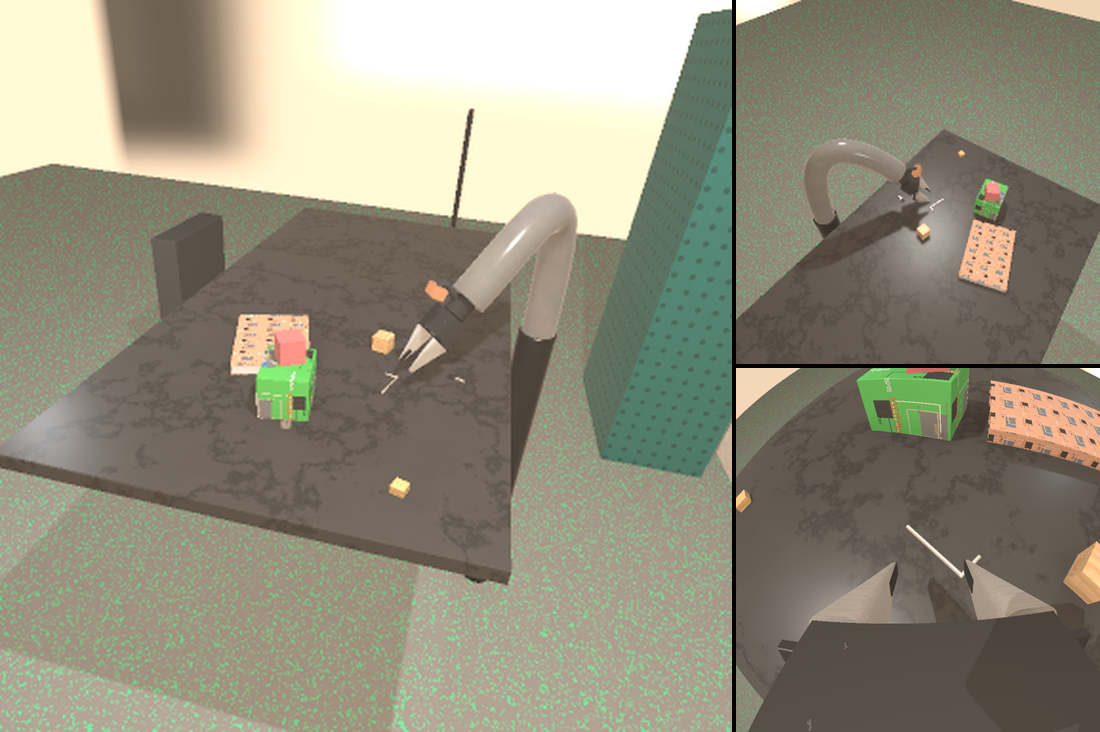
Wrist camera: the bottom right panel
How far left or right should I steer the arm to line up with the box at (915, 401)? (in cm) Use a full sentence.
Measured sideways from the fingers, the position of the box at (915, 401) is 1.5 cm to the left.
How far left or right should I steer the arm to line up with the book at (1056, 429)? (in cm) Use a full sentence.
Measured sideways from the fingers, the position of the book at (1056, 429) is 17.3 cm to the right.
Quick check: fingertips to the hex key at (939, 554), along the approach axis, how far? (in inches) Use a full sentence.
Counting only the direction the gripper points, the hex key at (939, 554) is ahead of the jaw tips by 1.8 in.
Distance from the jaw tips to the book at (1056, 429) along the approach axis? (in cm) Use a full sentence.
Moving straight along its axis, the tool tip reaches the level of the book at (1056, 429) after 13.6 cm.
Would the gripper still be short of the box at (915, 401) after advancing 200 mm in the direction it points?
no
